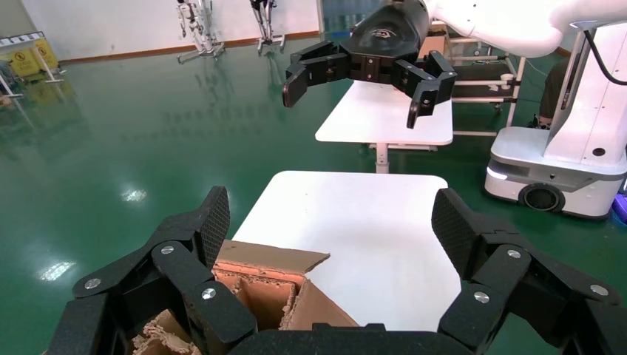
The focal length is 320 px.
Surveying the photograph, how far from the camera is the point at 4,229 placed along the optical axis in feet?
7.316

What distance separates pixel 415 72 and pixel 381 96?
1.649 m

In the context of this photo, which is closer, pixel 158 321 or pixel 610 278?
pixel 158 321

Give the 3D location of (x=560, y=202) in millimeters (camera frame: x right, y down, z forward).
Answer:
(1371, 116, 1771)

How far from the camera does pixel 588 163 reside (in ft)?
5.384

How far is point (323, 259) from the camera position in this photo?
48.7 cm

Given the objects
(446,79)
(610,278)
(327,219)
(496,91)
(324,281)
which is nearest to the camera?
(446,79)

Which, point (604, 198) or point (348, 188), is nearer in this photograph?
point (348, 188)

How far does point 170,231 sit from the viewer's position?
0.119 metres

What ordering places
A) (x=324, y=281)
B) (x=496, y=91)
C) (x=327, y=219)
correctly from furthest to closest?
(x=496, y=91)
(x=327, y=219)
(x=324, y=281)

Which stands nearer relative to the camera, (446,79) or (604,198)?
(446,79)

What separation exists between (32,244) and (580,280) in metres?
2.798

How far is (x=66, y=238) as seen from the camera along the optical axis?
2.119 metres

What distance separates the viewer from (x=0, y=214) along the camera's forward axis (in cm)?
236.0

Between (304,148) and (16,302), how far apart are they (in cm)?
220.9

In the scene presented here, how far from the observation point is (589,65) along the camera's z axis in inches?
56.89

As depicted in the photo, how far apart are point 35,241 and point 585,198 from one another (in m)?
3.375

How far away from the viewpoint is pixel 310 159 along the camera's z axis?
9.304 feet

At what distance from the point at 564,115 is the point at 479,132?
1.079 metres

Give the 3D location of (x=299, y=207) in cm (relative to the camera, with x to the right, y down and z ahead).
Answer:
(-4.7, 8.1, 100.5)

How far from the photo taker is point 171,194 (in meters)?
2.482

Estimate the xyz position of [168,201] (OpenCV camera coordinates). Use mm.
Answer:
(-1097, 151, 2413)

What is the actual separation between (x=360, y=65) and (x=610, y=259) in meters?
1.955
